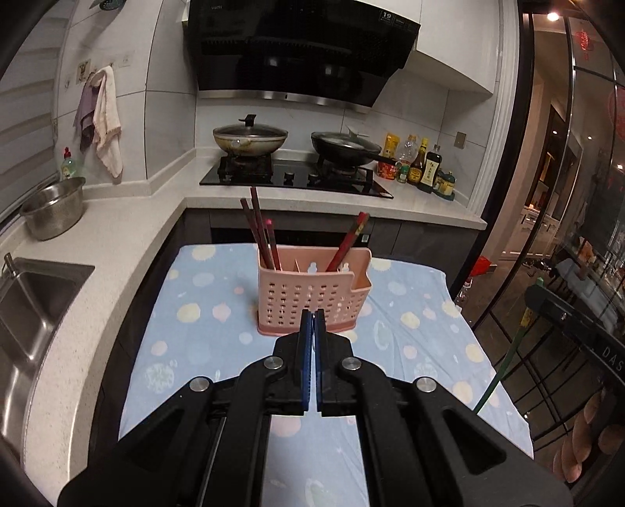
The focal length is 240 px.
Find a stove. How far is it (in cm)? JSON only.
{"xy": [293, 179], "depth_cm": 90.7}
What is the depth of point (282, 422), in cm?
27.1
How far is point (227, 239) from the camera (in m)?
0.818
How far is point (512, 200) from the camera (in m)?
1.630
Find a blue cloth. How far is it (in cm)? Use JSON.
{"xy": [203, 312], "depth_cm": 40.1}
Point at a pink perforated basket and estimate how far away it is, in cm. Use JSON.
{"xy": [308, 300], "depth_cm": 36.5}
